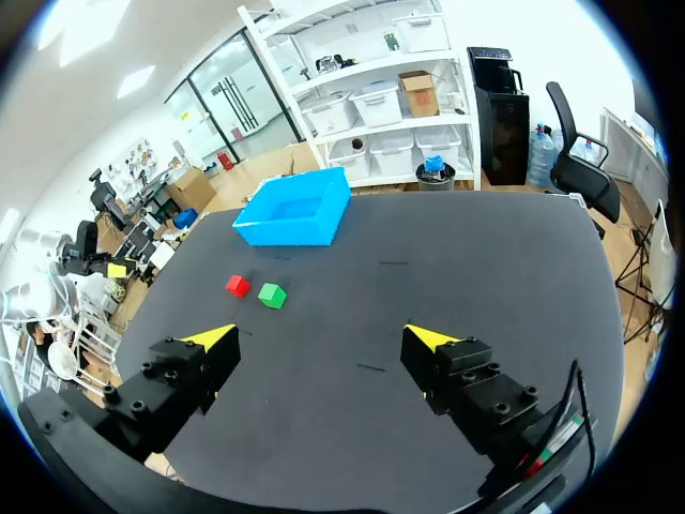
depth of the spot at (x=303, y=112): 51.4 inches.
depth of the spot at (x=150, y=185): 116.6 inches.
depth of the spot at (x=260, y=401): 10.1 inches.
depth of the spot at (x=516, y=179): 45.5 inches.
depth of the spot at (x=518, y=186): 46.0 inches.
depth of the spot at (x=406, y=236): 14.3 inches.
